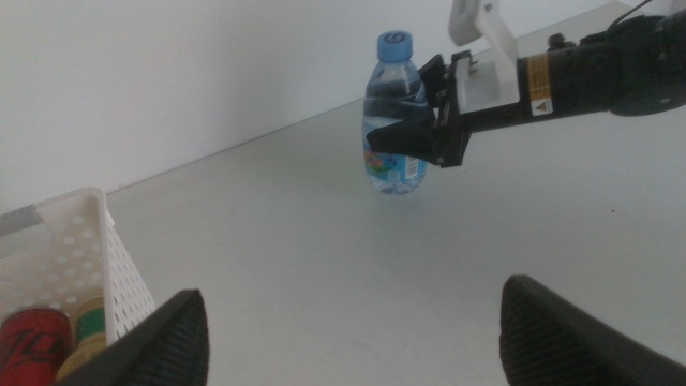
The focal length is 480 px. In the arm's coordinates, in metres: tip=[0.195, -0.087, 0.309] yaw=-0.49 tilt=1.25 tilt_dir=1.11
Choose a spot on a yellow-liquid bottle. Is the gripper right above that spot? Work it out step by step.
Yellow-liquid bottle: pixel (87, 345)
Spot straight below the gripper: below the image
Gap right in the image ≈ -0.228 m
Gap up in the image ≈ 0.148 m
Image right, in the arm's axes = (cos(yaw), sin(yaw)) = (cos(-0.49), sin(-0.49)) = (0.882, -0.471)
Image up, in the arm's axes = (-sin(yaw), cos(yaw)) = (0.471, 0.882)
Move = gap right · image right + gap up · image up = -0.228 · (0.882, -0.471) + 0.148 · (0.471, 0.882) = (-0.131, 0.238) m
New position = tip + move = (0.195, -0.087) + (-0.131, 0.238) = (0.064, 0.151) m
Length of the move = √((-0.131)² + 0.238²) = 0.272 m
Lined up (within 0.02 m)? 0.272 ≥ 0.02, so no
